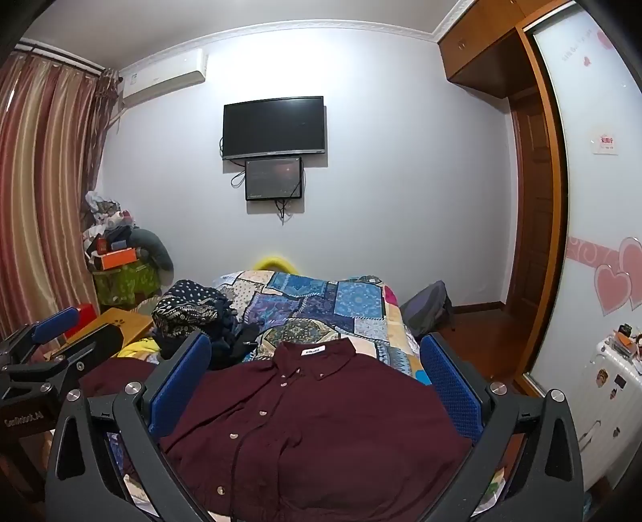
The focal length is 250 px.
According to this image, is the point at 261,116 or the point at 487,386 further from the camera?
the point at 261,116

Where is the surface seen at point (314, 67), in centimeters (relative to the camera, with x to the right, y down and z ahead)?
(1.6, -153.2, 144.8)

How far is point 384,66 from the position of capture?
4.699ft

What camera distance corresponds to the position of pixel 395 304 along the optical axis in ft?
3.42

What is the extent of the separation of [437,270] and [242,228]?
157.3 cm

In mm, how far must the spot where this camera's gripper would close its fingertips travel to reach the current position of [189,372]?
68

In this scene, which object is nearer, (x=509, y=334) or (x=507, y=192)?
(x=509, y=334)

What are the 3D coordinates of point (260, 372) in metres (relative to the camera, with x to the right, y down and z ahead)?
(-0.120, 0.245, 0.523)

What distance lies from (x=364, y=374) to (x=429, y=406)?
0.16m

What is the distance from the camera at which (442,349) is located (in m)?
0.09

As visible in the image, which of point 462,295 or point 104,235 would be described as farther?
point 462,295

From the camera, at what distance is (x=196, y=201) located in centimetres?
170.3

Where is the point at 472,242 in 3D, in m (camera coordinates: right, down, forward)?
(1.362, -0.205, 1.777)

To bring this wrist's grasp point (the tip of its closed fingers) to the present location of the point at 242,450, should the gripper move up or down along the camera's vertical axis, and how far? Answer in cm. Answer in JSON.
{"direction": "down", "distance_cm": 20.4}

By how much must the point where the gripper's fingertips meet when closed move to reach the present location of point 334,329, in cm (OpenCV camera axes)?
(6.6, 16.0, 62.9)

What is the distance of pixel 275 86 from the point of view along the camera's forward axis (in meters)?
1.49

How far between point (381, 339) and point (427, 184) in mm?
1407

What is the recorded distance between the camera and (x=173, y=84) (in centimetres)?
141.1

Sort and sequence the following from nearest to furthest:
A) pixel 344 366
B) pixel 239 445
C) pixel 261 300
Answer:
pixel 239 445
pixel 344 366
pixel 261 300

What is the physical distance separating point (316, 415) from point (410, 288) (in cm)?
172.7

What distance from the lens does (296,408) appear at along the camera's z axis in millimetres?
361

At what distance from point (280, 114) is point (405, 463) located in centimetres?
186.7

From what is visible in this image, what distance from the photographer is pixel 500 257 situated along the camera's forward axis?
180.6cm

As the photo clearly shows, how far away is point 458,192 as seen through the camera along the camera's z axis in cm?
168.0

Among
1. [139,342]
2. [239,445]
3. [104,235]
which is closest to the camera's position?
[239,445]

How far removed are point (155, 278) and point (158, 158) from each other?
0.99m

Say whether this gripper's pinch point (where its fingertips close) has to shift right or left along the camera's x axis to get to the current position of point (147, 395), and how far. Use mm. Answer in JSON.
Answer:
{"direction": "left", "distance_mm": 57}
